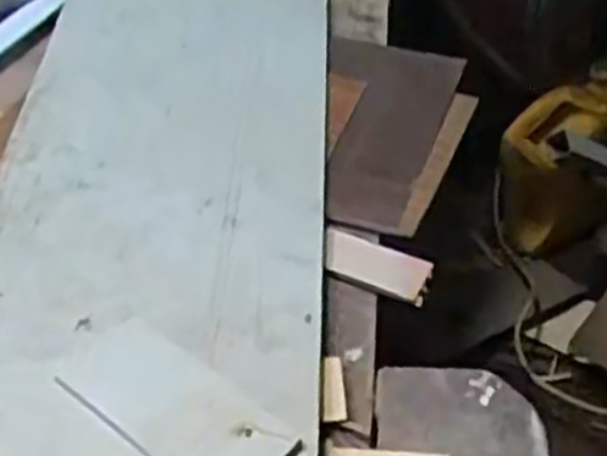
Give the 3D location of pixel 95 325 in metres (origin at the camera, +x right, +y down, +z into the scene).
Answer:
(-0.138, 0.065, 0.639)

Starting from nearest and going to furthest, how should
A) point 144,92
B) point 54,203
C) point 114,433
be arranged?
1. point 114,433
2. point 54,203
3. point 144,92

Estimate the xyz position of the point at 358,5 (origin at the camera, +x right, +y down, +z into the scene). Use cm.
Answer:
(5.4, -21.9, 91.8)

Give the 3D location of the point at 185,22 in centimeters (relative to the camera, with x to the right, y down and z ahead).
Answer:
(-11.0, -19.3, 88.5)

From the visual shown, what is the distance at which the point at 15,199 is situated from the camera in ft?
2.389

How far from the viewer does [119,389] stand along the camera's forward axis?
1.973 feet

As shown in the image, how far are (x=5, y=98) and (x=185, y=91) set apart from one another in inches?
6.67

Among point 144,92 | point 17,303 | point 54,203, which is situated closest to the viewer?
point 17,303

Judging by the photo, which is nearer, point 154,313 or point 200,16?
point 154,313

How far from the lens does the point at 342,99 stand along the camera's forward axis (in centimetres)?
82.3

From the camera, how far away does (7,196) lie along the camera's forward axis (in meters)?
0.731

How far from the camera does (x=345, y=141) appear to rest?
2.568 feet

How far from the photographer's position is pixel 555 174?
1396 millimetres

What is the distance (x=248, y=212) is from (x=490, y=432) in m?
0.239

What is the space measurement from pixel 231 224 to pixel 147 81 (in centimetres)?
19.8

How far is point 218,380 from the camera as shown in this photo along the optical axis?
1.974 ft

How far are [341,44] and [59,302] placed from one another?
374mm

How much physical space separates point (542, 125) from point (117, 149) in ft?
3.147

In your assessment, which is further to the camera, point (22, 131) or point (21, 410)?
point (22, 131)

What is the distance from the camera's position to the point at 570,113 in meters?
1.503

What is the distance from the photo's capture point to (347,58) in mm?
865

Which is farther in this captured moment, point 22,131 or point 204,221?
point 22,131

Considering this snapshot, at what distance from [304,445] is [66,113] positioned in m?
0.377
